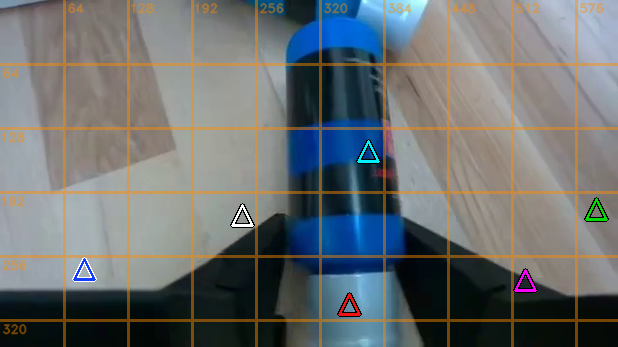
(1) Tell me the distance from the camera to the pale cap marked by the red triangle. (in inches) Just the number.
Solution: 2.9
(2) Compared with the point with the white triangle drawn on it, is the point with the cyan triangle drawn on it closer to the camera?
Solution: Yes.
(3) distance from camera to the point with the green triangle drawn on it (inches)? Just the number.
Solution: 4.3
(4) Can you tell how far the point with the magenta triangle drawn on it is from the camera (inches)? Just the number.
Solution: 2.5
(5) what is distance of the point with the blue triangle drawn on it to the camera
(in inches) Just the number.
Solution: 3.8
